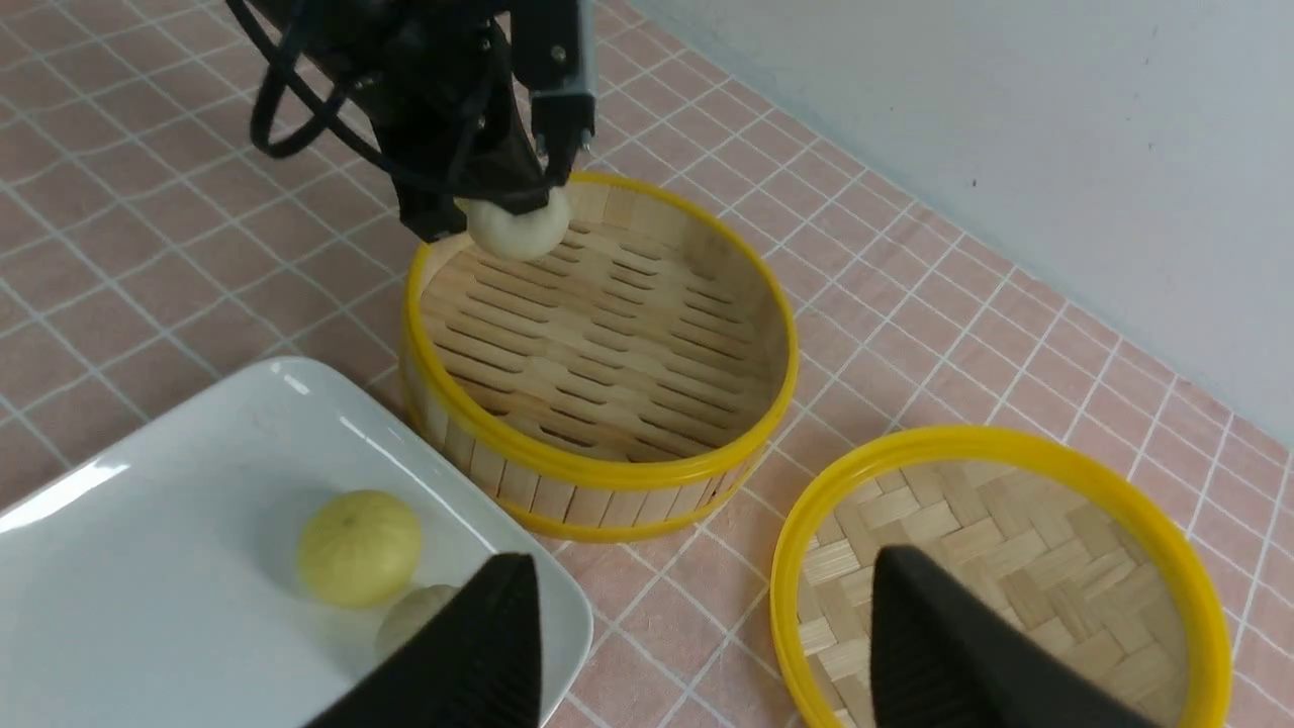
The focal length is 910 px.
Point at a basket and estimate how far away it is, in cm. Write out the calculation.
Location: (599, 357)
Opposite edges: (432, 444), (774, 281)
Span in pixels = √((774 − 432)² + (444 − 281)²) = 379 px
Physical span ≈ 22.5 cm
Distance from the camera = focal length × physical span / span in pixels = 910 × 22.5 / 379 = 54.0 cm
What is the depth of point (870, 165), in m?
0.77
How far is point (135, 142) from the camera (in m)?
0.59
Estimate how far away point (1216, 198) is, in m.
0.63
